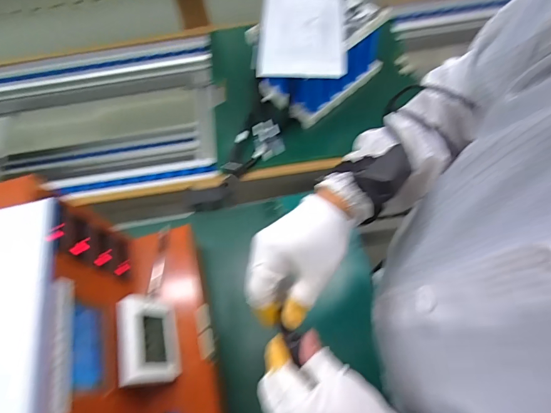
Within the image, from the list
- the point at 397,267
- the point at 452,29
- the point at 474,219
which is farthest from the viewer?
the point at 452,29

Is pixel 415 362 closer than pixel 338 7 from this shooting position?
Yes

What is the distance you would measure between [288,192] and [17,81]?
2.842ft

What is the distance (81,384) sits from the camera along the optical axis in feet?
1.410

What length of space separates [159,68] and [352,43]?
583 mm

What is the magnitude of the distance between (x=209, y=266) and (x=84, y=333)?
0.283m

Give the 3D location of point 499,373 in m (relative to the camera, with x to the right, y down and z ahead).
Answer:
(0.142, 0.107, 0.235)

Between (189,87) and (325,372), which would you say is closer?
(325,372)

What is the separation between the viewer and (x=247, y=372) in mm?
658

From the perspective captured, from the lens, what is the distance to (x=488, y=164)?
0.264 metres

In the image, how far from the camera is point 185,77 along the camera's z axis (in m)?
1.077

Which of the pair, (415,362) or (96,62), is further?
(96,62)

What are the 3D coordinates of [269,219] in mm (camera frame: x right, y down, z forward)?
(-13, 28, 763)

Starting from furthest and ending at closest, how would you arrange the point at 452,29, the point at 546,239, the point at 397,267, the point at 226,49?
the point at 452,29, the point at 226,49, the point at 397,267, the point at 546,239

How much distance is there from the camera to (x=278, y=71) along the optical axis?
685 mm

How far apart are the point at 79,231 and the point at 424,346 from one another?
1.538 ft

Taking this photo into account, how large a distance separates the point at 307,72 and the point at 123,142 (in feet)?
3.081

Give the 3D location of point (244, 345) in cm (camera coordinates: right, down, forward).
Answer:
(-5.8, 25.6, 67.7)

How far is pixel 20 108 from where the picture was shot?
1.084m

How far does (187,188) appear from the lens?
30.51 inches

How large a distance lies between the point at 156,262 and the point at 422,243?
0.438 metres

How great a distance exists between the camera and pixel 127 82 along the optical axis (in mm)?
1056

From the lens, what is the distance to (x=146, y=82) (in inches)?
41.98
